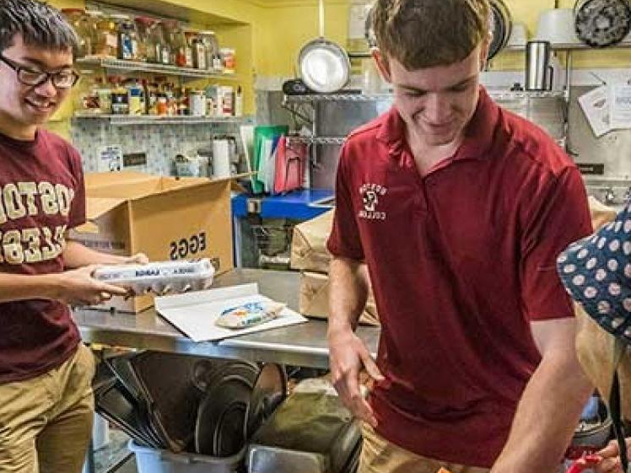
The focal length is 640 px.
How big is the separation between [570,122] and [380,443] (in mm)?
3834

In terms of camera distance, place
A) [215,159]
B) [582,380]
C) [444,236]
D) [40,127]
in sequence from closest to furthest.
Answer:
[582,380] < [444,236] < [40,127] < [215,159]

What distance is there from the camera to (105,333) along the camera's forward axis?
2.02 metres

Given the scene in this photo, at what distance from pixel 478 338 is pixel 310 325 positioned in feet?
2.68

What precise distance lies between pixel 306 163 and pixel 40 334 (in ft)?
12.6

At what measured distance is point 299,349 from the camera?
1.80 meters

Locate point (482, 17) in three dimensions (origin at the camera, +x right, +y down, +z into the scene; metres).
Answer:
(0.29, -0.37, 1.07)

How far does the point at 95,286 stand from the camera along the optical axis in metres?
1.58

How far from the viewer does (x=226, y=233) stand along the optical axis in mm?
2577

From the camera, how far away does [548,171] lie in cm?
112

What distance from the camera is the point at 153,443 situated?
7.05 feet

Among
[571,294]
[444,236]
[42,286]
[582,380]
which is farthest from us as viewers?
[42,286]

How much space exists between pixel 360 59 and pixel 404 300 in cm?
407

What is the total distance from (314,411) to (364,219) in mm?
1136

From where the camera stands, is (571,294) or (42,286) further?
(42,286)

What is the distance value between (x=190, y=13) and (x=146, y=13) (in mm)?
339

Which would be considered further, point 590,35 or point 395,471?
point 590,35

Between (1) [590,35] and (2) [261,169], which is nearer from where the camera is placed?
(1) [590,35]

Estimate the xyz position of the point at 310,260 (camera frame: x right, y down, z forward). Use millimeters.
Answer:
(-12, 73, 2020)

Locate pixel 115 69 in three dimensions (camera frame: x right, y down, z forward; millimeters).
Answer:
(-1162, -985, 3879)

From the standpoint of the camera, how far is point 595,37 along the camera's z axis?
405 centimetres

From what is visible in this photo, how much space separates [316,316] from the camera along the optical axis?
80.6 inches

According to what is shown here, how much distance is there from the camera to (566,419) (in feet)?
3.44
